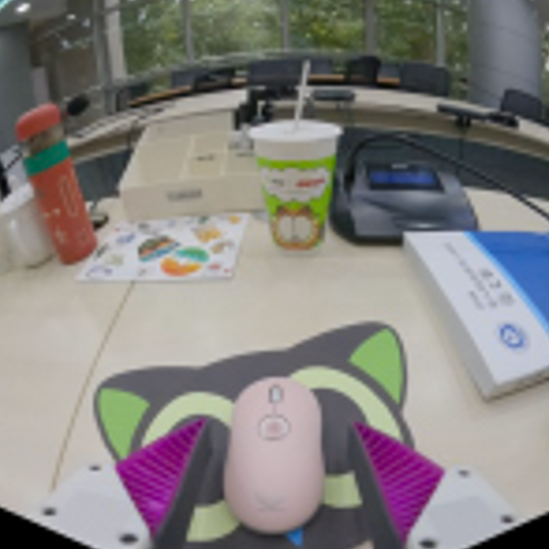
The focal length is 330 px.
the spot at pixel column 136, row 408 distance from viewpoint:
0.217 m
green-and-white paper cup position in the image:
column 296, row 184
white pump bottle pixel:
not in the image
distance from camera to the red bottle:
0.325 m
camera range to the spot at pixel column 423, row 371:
0.230 m
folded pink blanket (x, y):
not in view
